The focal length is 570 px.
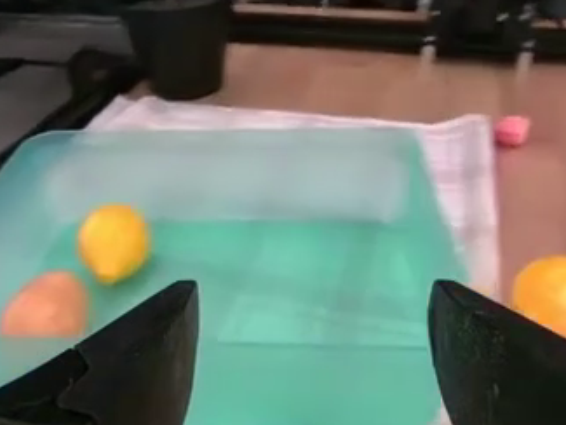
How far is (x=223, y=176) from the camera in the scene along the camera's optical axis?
39.0cm

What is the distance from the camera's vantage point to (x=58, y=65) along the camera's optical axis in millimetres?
2859

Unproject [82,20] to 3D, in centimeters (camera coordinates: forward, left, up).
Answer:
(342.4, 123.8, 118.7)

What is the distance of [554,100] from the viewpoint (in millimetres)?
561

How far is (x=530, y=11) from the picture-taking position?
0.678 m

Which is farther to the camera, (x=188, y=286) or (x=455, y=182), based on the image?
(x=455, y=182)

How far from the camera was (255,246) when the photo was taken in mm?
374

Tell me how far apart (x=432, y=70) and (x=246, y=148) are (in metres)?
0.333

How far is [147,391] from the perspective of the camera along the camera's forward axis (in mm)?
75

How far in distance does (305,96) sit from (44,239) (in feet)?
1.002

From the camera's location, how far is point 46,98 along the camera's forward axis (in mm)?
2504

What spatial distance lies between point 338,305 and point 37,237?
20.4cm

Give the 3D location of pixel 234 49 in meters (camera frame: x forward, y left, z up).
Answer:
(0.700, 0.062, 0.203)

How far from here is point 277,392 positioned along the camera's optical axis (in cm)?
23.4

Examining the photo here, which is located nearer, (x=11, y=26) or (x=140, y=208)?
(x=140, y=208)

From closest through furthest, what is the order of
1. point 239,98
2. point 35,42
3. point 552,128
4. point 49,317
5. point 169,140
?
point 49,317 < point 169,140 < point 552,128 < point 239,98 < point 35,42

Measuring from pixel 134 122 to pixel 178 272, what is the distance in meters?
0.218

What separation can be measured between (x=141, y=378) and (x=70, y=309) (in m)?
0.224

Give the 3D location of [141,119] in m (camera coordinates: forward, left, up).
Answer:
(0.527, 0.133, 0.088)

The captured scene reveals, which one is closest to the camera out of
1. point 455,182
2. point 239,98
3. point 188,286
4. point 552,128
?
point 188,286

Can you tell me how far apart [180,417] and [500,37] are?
654mm

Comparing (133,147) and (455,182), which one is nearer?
(133,147)

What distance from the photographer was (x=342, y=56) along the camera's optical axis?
672 mm
